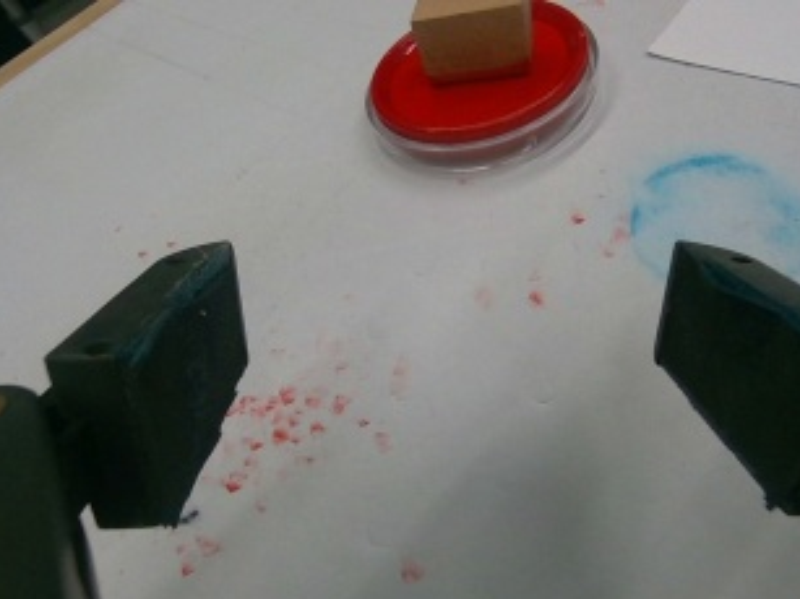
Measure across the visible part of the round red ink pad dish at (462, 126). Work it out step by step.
Real size ~ 7.4 cm
Edge pixels: (373, 122), (594, 63)
Apparent size = sqrt((594 - 373)**2 + (122 - 63)**2) = 229 px
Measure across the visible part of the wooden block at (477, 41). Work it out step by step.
Real size ~ 3.5 cm
Edge pixels: (418, 41), (530, 41)
Apparent size = 530 - 418 = 112 px
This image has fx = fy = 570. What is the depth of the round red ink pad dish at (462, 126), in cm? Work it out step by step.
Depth = focal length * real size / apparent size = 570 * 7.4 / 229 = 18.4 cm
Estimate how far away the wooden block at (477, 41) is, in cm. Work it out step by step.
Depth = focal length * real size / apparent size = 570 * 3.5 / 112 = 17.8 cm
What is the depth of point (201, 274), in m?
0.092
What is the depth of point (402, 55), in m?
0.207
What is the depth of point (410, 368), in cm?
15.0
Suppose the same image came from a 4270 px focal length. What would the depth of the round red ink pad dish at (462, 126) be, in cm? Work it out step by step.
Depth = focal length * real size / apparent size = 4270 * 7.4 / 229 = 138.0 cm
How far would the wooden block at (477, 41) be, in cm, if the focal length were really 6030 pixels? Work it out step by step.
Depth = focal length * real size / apparent size = 6030 * 3.5 / 112 = 188.4 cm
